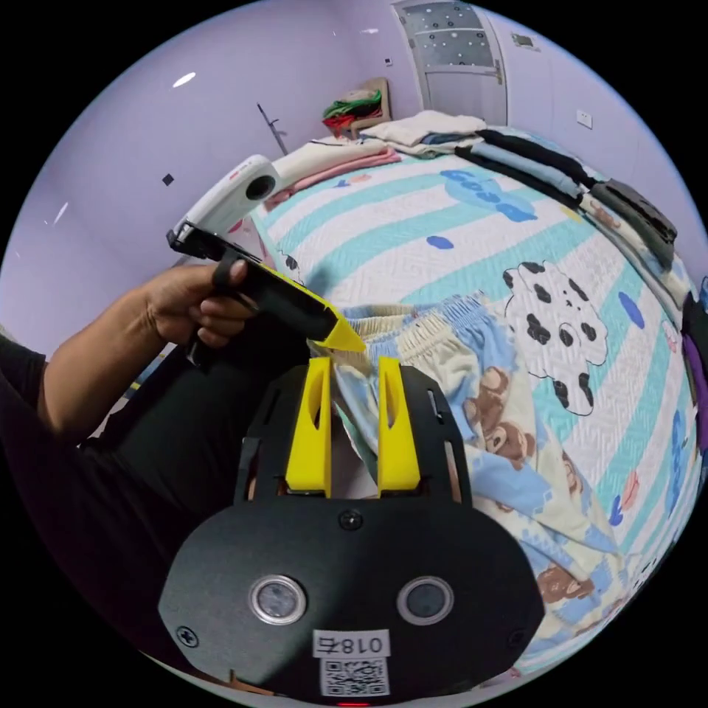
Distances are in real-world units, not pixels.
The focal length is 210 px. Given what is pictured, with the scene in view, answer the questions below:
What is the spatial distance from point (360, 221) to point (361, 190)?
0.153 metres

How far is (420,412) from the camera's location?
0.272 feet

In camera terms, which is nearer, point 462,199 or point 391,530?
point 391,530

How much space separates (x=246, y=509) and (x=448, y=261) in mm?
386

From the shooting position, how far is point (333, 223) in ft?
1.277

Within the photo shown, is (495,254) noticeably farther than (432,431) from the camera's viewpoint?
Yes

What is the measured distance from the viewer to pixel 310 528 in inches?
1.67

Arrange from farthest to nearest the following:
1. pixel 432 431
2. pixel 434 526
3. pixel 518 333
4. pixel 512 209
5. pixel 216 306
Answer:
1. pixel 512 209
2. pixel 518 333
3. pixel 216 306
4. pixel 432 431
5. pixel 434 526

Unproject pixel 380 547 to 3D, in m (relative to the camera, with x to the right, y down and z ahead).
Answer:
(0.007, 0.045, 0.038)

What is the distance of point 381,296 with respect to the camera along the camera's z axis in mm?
301

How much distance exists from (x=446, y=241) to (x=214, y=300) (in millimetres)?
379

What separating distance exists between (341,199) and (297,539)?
58.5cm

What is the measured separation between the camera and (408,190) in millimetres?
402

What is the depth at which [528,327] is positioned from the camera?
245mm

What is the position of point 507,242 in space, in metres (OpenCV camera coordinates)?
(0.309, -0.239, 0.308)

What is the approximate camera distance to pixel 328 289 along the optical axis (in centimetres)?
32.8

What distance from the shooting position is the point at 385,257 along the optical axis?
33.0 centimetres

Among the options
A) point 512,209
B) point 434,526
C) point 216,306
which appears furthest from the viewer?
point 512,209

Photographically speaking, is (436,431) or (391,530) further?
(436,431)

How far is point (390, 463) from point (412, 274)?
30.8cm

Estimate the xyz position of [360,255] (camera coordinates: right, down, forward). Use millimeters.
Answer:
(13, -187, 340)

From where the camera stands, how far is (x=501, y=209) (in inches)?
13.70

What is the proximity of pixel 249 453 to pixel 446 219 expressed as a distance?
492 millimetres
